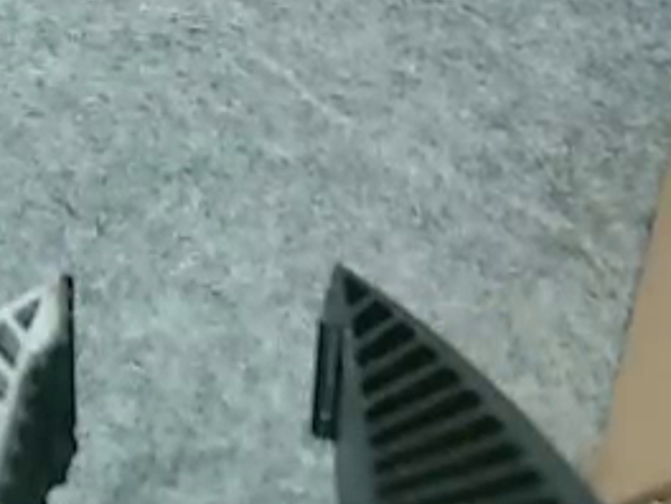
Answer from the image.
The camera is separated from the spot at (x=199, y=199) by 27.7cm.
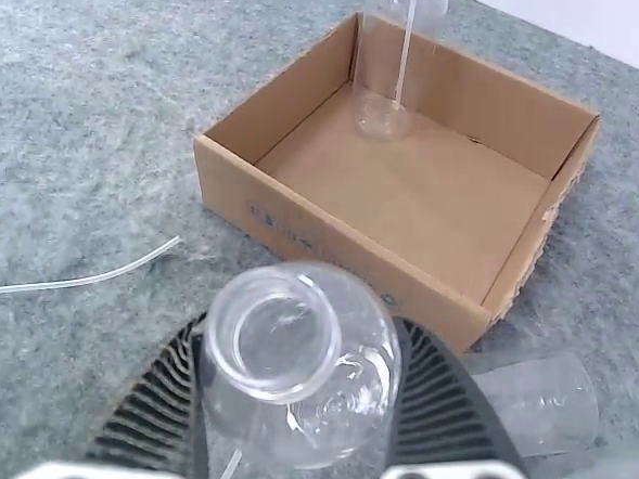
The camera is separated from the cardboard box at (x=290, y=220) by 22.6cm.
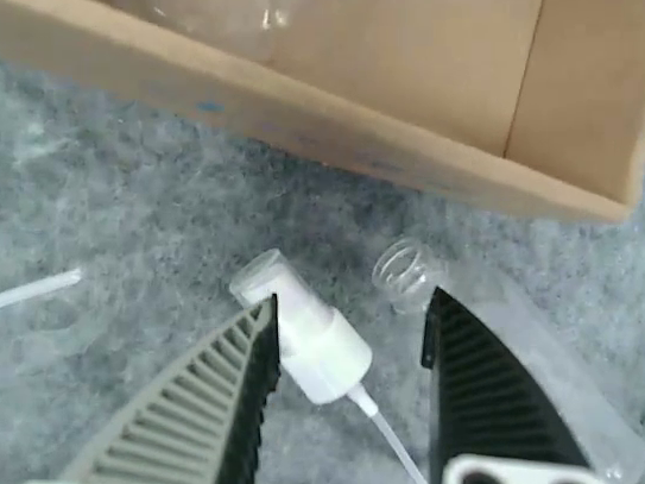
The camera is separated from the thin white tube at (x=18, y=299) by 11.8cm.
